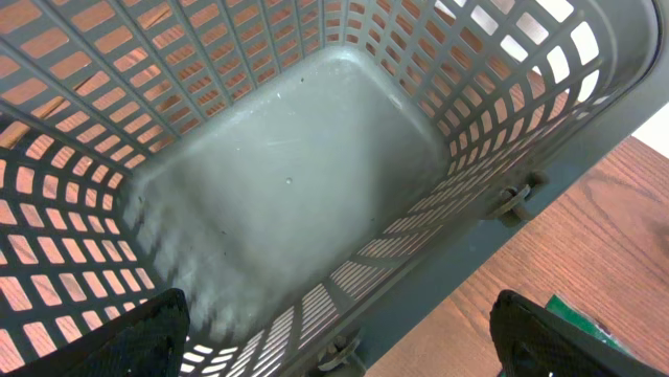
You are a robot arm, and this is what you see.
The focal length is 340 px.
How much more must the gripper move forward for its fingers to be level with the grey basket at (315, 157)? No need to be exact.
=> Around 0.31 metres to go.
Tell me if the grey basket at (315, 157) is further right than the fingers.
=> no
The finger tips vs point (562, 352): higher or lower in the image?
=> The finger tips are higher in the image.
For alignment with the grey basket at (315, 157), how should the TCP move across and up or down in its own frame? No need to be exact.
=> It's 0.03 metres to the left and 0.07 metres down in the gripper's frame.
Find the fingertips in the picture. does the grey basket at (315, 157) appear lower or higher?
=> In the picture, the grey basket at (315, 157) appears higher than the fingertips.
